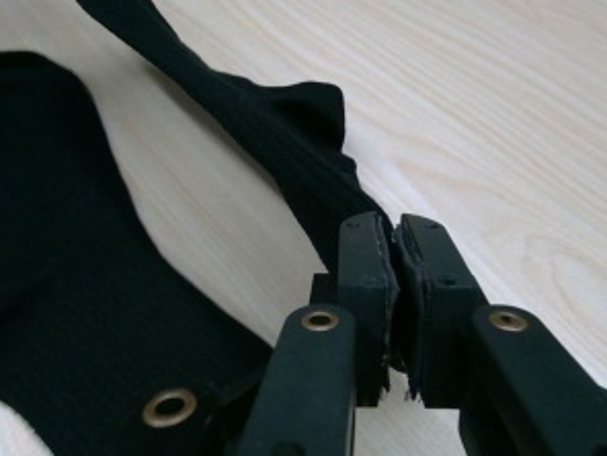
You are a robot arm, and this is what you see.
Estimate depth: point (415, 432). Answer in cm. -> 16.4 cm.
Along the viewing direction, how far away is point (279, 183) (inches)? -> 8.5 in.
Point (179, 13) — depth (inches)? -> 12.0 in.
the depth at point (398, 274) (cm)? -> 9.5 cm.
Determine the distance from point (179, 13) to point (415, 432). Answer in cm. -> 28.9 cm.
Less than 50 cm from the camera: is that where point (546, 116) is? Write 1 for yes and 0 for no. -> 1
